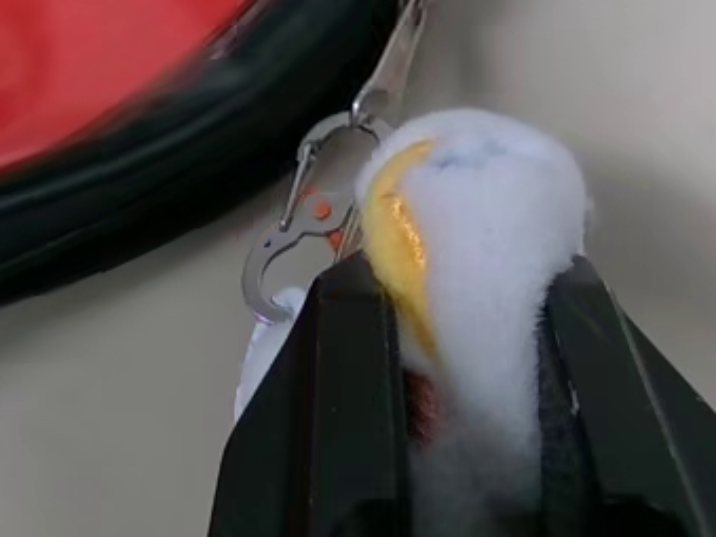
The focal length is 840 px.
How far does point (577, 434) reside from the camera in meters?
0.063

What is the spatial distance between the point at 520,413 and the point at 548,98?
7.5cm

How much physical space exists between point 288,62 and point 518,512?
2.61 inches

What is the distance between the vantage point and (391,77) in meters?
0.124

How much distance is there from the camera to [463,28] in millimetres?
132

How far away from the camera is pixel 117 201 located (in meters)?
0.113

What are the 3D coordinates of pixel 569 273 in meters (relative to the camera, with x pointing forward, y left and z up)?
(0.077, -0.020, 0.000)

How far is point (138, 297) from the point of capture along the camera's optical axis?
4.96 inches

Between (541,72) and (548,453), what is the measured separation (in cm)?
8.0

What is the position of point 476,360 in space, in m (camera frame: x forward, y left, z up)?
(0.072, -0.010, -0.008)

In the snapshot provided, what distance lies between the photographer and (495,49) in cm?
13.2

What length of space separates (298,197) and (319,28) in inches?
1.00

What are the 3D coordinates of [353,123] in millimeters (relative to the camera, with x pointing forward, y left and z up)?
(124, 1, 22)

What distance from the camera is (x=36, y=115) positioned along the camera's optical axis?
0.113 meters

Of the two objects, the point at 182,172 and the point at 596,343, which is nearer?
the point at 596,343

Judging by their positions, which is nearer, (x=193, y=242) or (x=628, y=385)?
(x=628, y=385)

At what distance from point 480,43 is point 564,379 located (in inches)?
3.16

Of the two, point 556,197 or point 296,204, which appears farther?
point 296,204

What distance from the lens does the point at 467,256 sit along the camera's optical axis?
7.5 cm

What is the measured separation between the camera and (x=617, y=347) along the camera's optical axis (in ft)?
0.224
